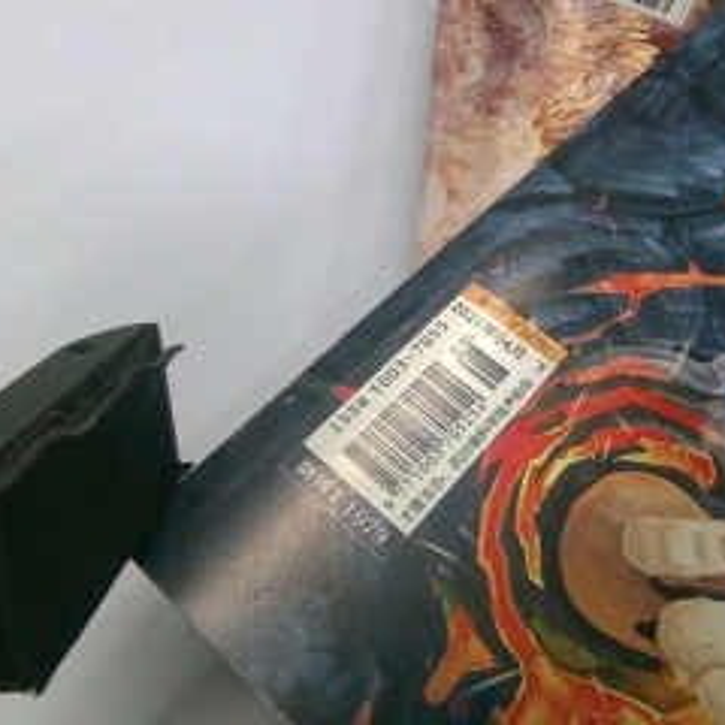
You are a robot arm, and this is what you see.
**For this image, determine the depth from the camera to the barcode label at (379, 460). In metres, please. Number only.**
0.088

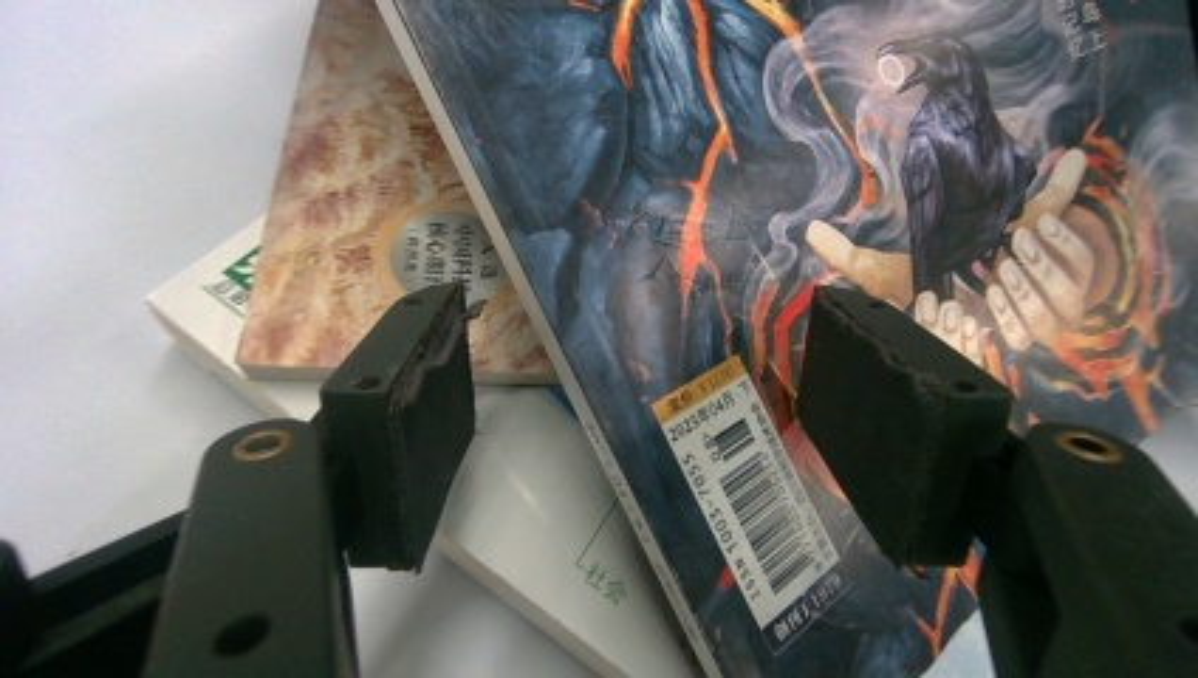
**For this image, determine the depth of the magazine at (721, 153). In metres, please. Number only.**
0.108

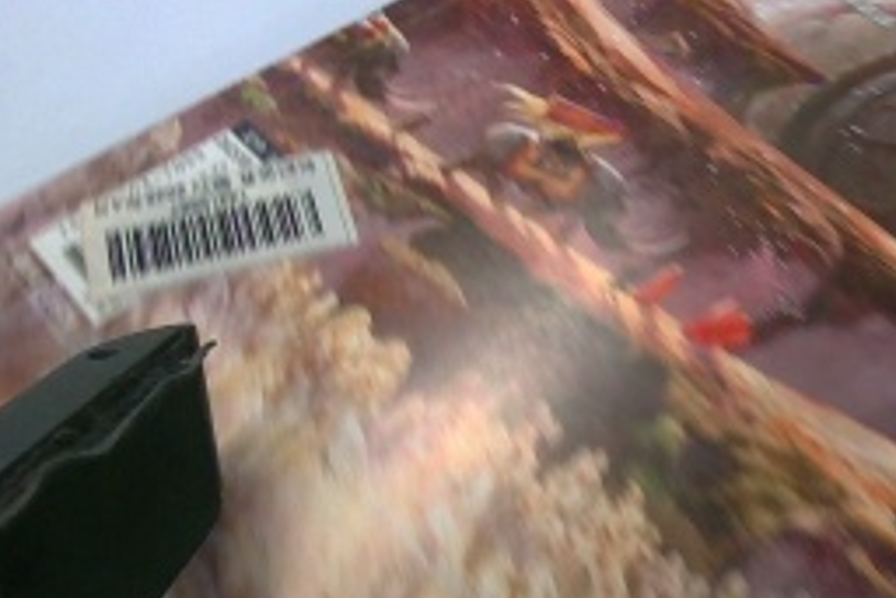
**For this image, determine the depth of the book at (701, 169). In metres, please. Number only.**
0.136

